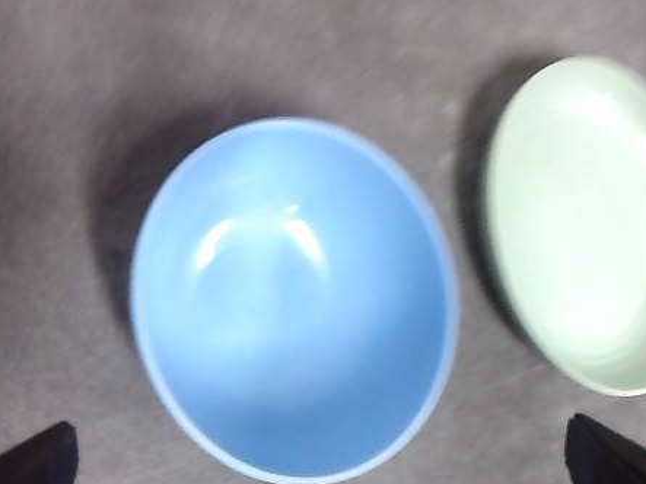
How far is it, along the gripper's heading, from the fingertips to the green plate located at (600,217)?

29.4 centimetres.

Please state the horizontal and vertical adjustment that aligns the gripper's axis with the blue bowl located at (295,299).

Left by 1.4 centimetres and down by 4.4 centimetres.

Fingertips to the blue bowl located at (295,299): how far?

About 18.0 centimetres.

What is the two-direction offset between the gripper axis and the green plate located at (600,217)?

Right by 17.0 centimetres and down by 3.8 centimetres.

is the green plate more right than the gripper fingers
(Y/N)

Y

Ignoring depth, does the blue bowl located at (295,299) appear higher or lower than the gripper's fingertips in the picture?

Higher.

